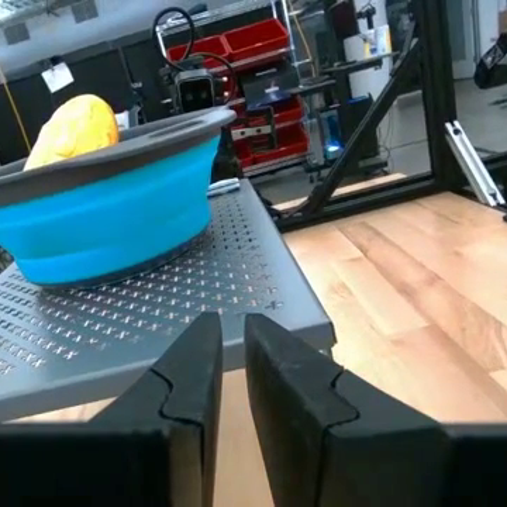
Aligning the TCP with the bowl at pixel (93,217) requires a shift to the left.
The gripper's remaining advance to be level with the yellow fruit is 0.20 m.
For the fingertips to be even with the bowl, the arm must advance 0.14 m.
